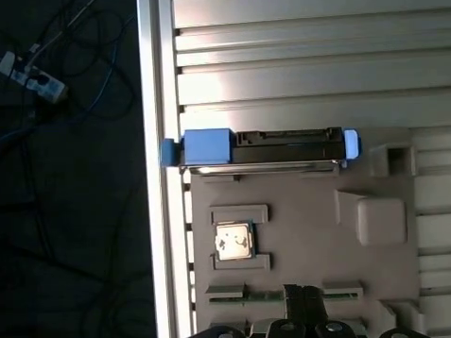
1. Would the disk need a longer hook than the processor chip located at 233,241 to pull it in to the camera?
no
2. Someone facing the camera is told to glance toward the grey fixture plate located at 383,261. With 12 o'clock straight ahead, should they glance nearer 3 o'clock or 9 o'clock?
9 o'clock
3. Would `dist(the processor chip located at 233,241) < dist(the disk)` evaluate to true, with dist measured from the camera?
no
